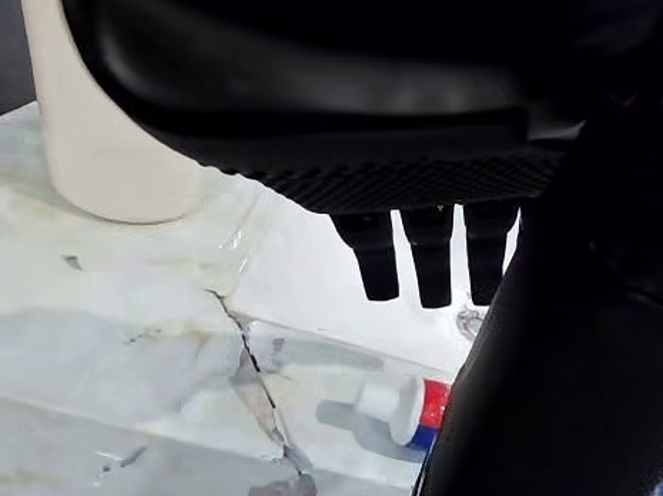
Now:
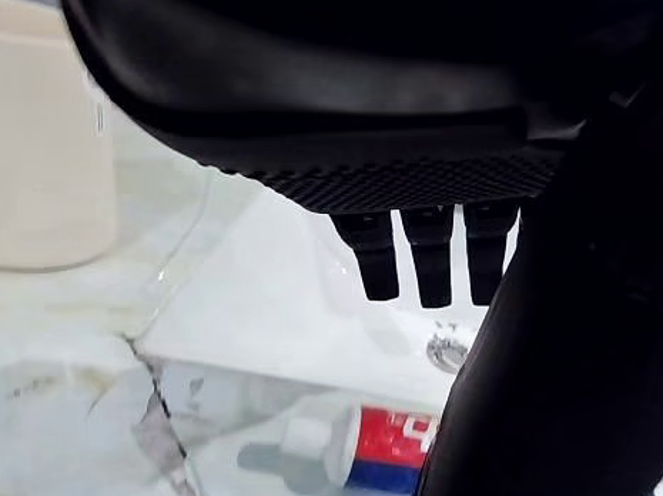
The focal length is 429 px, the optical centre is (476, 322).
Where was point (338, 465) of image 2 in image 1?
[404, 428]
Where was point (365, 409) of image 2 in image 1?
[428, 383]
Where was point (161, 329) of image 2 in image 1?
[244, 289]
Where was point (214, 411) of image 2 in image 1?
[296, 369]
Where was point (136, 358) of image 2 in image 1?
[226, 314]
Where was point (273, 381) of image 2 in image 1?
[341, 346]
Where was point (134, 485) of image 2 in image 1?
[235, 429]
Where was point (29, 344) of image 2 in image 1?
[135, 295]
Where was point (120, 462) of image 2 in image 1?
[222, 408]
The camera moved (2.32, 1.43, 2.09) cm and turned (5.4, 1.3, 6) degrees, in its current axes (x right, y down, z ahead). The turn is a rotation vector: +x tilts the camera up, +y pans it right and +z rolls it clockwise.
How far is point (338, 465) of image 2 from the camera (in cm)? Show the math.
Match in image 1: (404, 428)
Lens distortion: small
With the camera's turn undone = (404, 428) rotated by (-5.4, -1.3, -6) degrees = (406, 480)
Shift in x = 406 − 338 = 68 px
Pixels from centre = 406 − 476 = -70 px
Depth = (focal length × move right − pixels from centre × move ahead) ÷ shift = (429 × 2.32 − (-70) × 2.09) ÷ 68 = (995.28 − (-146.3)) ÷ 68 = 1141.58 ÷ 68 = 16.8 cm
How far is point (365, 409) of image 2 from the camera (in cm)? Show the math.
Match in image 1: (428, 383)
Lens distortion: small
With the camera's turn undone = (428, 383) rotated by (-5.4, -1.3, -6) degrees = (426, 430)
Shift in x = 426 − 365 = 61 px
Pixels from centre = 426 − 476 = -50 px
Depth = (focal length × move right − pixels from centre × move ahead) ÷ shift = (429 × 2.32 − (-50) × 2.09) ÷ 61 = (995.28 − (-104.5)) ÷ 61 = 1099.78 ÷ 61 = 18.0 cm
